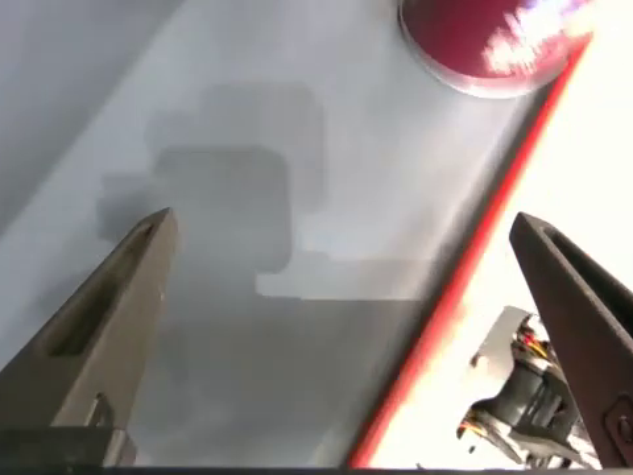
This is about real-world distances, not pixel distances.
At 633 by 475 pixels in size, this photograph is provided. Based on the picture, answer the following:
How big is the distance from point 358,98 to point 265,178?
0.04 meters

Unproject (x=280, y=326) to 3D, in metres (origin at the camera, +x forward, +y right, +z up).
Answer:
(0.137, -0.011, -0.028)

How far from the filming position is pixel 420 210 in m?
0.15

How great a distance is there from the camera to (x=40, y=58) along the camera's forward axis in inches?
6.44

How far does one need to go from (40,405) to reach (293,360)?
0.08 m

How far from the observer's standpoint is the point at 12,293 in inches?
5.56

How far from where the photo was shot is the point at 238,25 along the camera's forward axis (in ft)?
0.54

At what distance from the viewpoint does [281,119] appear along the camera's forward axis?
0.15 m

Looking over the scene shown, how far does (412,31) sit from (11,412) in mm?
161

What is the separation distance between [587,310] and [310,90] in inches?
4.46

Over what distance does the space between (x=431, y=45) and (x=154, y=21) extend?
0.345 feet

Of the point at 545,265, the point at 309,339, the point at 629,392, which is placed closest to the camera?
the point at 629,392

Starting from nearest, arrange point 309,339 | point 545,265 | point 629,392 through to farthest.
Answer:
point 629,392 → point 545,265 → point 309,339

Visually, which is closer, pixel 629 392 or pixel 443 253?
pixel 629 392

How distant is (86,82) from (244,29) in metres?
0.06

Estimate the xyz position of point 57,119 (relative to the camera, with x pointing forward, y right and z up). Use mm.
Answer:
(157, -94, 43)

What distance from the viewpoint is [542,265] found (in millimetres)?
111

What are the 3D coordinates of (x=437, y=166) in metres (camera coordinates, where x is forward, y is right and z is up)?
(0.150, 0.042, 0.024)

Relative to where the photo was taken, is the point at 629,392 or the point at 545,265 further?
the point at 545,265

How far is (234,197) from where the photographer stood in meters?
0.15

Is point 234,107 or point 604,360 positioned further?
point 234,107

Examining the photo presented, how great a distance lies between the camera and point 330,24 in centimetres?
16.5

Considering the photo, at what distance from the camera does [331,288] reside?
0.14 meters
